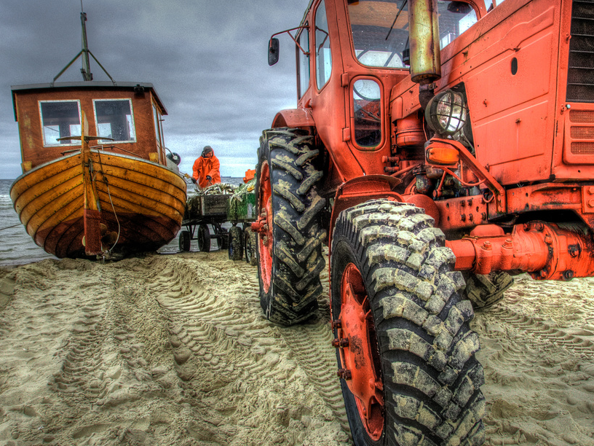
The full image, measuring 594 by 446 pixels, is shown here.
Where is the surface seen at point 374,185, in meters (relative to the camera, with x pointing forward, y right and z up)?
(2.94, 0.53, 0.26)

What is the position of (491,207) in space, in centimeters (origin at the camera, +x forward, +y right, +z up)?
(231, 105, 9)

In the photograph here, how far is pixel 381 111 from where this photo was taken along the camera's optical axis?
343 cm

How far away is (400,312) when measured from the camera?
5.21ft

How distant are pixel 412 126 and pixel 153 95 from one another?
7.40 m

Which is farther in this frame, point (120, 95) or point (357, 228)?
point (120, 95)

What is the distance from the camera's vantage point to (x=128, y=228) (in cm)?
809

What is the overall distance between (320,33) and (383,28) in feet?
1.78

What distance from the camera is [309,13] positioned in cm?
402

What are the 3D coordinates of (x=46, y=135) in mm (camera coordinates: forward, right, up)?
(8770, -4422, 1617)

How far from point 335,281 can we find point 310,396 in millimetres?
814

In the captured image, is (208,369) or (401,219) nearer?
(401,219)

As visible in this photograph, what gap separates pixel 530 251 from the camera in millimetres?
2025

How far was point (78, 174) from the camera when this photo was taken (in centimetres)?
711

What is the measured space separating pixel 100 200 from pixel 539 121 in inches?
267

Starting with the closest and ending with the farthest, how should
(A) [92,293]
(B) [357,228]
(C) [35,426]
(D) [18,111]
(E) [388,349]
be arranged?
(E) [388,349] → (B) [357,228] → (C) [35,426] → (A) [92,293] → (D) [18,111]

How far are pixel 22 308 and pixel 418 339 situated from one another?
15.0 feet

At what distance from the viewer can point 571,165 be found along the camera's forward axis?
6.30 ft

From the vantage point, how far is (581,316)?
3.87m

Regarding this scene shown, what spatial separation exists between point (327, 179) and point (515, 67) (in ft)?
7.39

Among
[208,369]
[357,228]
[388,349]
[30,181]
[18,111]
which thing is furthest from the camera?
[18,111]

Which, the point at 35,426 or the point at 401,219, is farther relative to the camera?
the point at 35,426

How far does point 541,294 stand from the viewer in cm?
462
